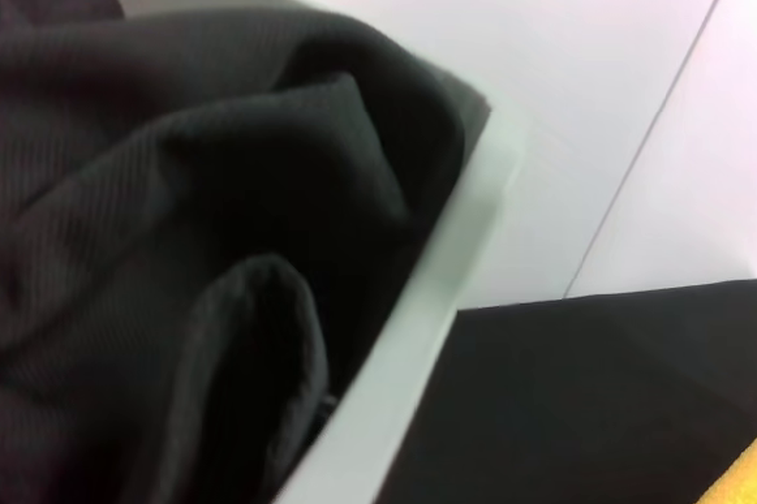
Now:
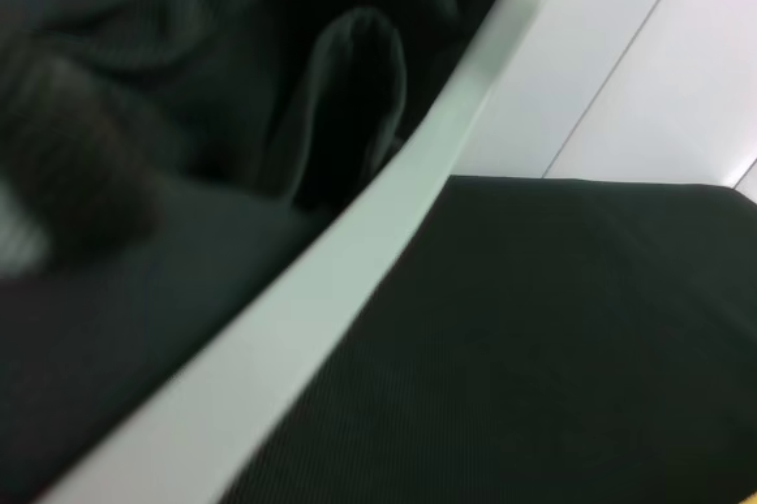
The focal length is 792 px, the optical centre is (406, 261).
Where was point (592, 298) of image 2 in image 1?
[634, 437]
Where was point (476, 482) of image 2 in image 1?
out of view
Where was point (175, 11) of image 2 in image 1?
[29, 273]
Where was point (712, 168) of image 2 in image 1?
[745, 261]
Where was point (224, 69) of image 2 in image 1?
[118, 319]
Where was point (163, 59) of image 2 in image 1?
[16, 337]
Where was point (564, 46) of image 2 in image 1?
[567, 164]
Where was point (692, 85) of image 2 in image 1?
[710, 183]
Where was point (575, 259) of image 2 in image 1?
[610, 391]
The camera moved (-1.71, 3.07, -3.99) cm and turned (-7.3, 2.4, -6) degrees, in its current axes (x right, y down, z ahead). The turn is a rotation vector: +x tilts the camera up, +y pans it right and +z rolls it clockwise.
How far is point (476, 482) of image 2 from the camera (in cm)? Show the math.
Same point in image 1: out of view, so can't triangulate
Depth by eye ≈ 34.6 cm
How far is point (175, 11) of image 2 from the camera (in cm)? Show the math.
Same point in image 1: (29, 273)
Lens distortion: small
Without the rotation = (29, 273) rotated by (7.3, -2.4, 6) degrees = (-10, 128)
Shift in x = -10 - 175 = -185 px
Pixels from centre = -10 - 406 = -416 px
Depth = (focal length * move right - pixels from centre * move ahead) / shift = (792 * (-1.71) - (-416) * (-3.99)) / (-185) = (-1354.32 - 1659.84) / (-185) = -3014.16 / (-185) = 16.3 cm
